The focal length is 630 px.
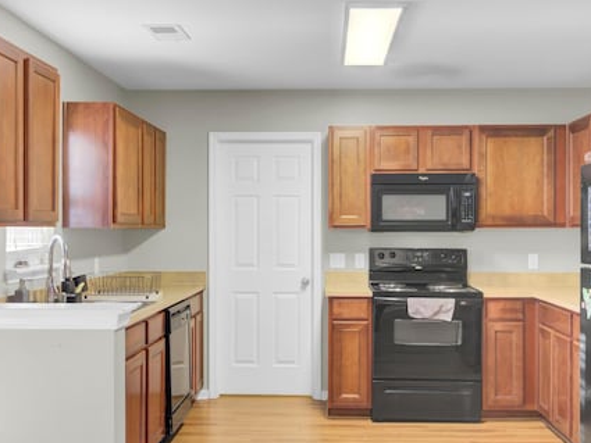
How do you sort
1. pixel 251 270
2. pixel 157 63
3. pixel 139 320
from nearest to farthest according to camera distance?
pixel 139 320 < pixel 157 63 < pixel 251 270

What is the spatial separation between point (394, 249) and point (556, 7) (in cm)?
220

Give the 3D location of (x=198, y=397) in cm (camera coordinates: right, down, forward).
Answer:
(-76, 139, 494)

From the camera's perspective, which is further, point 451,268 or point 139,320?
point 451,268

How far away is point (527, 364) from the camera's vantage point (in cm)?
426

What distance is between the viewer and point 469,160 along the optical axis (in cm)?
457

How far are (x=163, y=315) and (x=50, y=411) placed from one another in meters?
1.54

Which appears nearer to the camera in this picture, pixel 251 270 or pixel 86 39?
pixel 86 39

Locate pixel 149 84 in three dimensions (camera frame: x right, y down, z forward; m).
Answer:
(-1.10, -1.03, 4.81)

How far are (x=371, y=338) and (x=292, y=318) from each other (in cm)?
88

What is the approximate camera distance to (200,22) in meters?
3.41

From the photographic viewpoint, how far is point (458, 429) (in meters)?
4.11

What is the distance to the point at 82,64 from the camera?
4191 mm

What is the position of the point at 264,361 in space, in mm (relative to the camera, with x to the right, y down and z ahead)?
(-243, 1124, 5008)

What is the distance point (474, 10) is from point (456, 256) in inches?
83.8

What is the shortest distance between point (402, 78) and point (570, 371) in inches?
89.8

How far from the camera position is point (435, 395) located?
425cm

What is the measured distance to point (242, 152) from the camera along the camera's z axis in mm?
5024

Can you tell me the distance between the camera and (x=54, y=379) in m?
2.18

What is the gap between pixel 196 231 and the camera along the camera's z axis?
197 inches

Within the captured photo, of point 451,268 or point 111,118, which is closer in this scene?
point 111,118

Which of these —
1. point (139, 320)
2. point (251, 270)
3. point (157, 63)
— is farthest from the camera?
point (251, 270)

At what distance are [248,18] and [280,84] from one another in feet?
4.65
